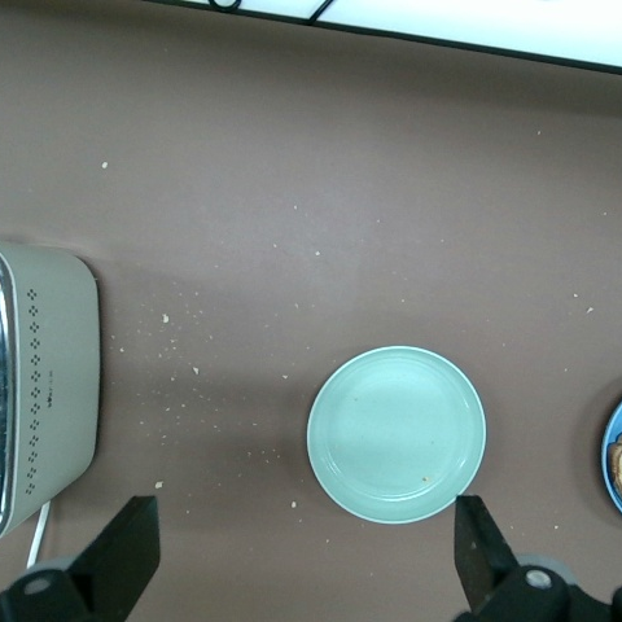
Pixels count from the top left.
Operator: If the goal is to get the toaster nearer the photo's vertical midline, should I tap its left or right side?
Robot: left
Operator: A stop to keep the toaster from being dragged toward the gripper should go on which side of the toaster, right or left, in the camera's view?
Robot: right
